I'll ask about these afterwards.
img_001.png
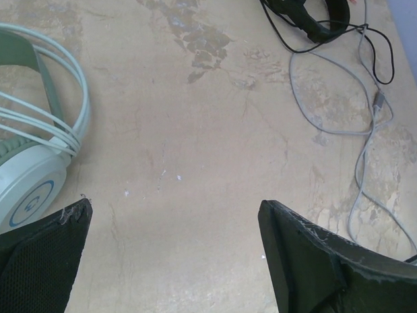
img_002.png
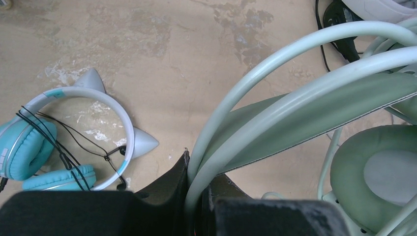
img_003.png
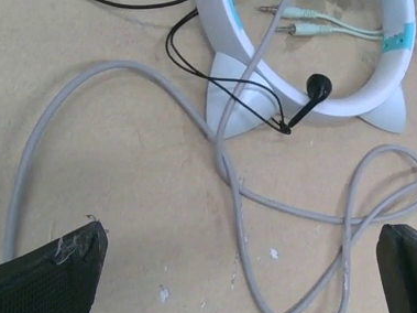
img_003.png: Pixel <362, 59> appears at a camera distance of 35.9 centimeters.
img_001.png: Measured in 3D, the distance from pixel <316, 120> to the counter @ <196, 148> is 24.1 centimeters.
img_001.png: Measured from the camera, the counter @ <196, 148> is 40.3 centimeters away.
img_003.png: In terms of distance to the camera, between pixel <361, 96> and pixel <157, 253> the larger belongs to pixel <361, 96>.
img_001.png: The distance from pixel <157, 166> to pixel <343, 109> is 38.2 centimeters.
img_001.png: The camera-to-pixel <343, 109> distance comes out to 55.4 centimeters.
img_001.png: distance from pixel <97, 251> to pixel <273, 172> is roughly 27.4 centimeters
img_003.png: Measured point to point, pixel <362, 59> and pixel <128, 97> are 19.4 centimeters apart.
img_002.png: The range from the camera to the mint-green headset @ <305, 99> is 7.7 centimeters.
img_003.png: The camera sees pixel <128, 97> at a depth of 26.4 centimeters.
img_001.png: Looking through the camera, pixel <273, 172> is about 45.1 centimeters away.
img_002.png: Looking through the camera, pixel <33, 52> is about 34.3 centimeters away.
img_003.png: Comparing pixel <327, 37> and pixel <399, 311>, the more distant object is pixel <327, 37>.
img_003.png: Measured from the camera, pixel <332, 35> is 35.0 centimeters away.
